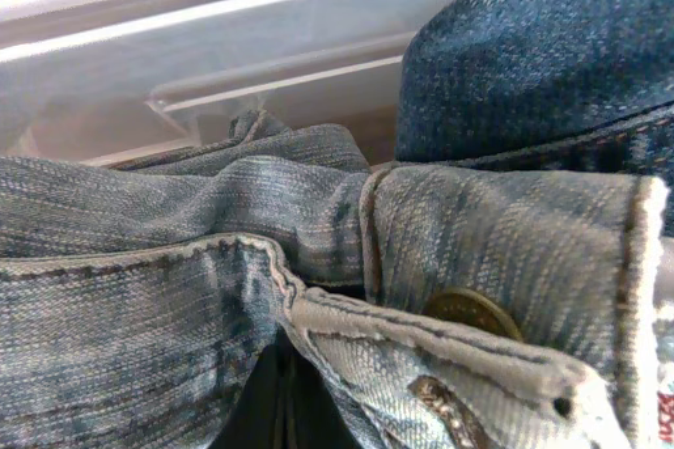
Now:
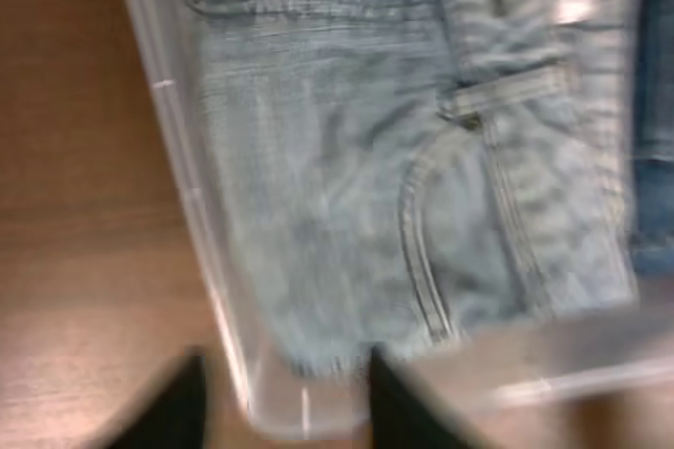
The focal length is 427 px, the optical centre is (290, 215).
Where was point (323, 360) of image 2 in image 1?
out of view
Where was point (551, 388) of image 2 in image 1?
out of view
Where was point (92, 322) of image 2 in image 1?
out of view
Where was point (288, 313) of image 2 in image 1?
out of view
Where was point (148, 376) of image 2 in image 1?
out of view
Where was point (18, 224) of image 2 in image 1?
out of view
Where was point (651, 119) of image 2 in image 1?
out of view
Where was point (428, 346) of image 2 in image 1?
out of view
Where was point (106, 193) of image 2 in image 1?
out of view
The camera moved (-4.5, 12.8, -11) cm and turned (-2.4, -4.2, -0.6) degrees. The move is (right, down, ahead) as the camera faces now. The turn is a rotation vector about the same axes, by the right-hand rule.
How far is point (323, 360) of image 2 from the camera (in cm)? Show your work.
Match in image 1: out of view, so can't triangulate
Estimated depth ≈ 23.0 cm
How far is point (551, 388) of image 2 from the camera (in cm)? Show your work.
Match in image 1: out of view, so can't triangulate
Estimated depth ≈ 21.1 cm
